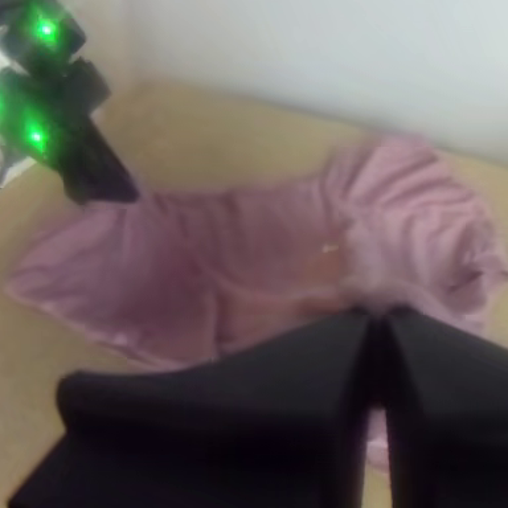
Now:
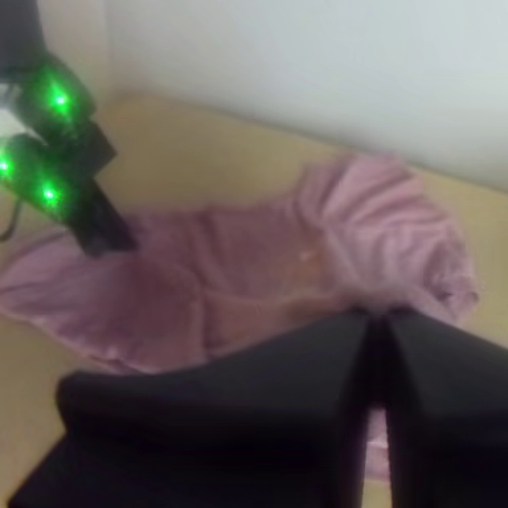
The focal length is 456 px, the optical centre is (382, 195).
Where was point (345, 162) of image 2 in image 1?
[372, 144]
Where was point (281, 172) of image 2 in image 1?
[305, 155]
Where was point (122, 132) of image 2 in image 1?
[145, 120]
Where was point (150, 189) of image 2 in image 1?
[172, 175]
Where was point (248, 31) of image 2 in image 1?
[269, 17]
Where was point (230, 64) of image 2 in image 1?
[252, 51]
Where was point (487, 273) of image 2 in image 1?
out of view
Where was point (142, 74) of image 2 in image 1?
[163, 64]
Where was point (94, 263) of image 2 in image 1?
[115, 249]
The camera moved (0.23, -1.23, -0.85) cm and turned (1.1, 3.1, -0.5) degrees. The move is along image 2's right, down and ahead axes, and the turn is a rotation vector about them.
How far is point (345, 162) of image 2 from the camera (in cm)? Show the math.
Same point in image 1: (372, 144)
Lens distortion: small
Without the rotation = (372, 144) rotated by (-1.1, -3.1, 0.5) degrees = (348, 153)
Shift in y = 153 - 162 = -9 px, too small to triangulate
Depth ≈ 65.5 cm
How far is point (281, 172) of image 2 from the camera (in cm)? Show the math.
Same point in image 1: (305, 155)
Lens distortion: small
Without the rotation = (305, 155) rotated by (-1.1, -3.1, 0.5) degrees = (280, 163)
Shift in y = 163 - 172 = -9 px, too small to triangulate
Depth ≈ 63.0 cm
